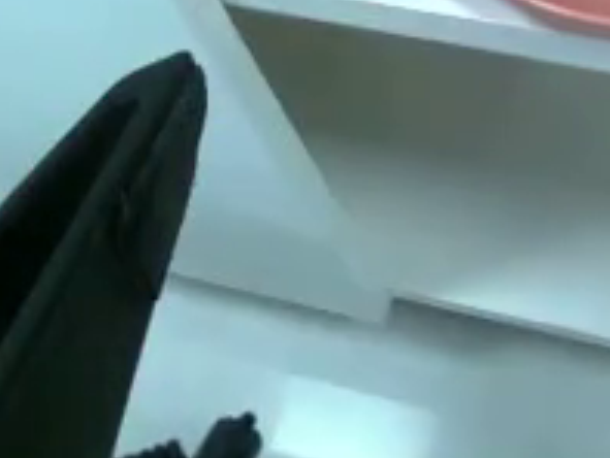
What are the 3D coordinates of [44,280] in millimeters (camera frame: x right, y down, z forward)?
(-21, 4, 93)

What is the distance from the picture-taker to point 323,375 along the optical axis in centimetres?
69.5

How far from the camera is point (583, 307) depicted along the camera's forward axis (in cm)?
54.3

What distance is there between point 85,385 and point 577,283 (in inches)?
18.97

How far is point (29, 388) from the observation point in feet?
0.285

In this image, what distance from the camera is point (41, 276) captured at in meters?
0.093

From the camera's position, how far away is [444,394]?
0.667 meters

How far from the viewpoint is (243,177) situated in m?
0.438

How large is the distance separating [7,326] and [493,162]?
51.0 centimetres

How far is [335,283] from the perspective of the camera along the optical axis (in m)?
0.538

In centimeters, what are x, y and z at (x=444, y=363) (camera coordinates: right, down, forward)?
(9.3, 8.9, 67.4)

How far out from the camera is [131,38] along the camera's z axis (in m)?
0.351

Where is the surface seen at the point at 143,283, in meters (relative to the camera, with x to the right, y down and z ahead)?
(-0.016, 0.005, 0.112)

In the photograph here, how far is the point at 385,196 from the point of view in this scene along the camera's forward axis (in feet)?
1.969

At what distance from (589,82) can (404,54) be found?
0.395 ft

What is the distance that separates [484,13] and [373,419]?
42.2 cm
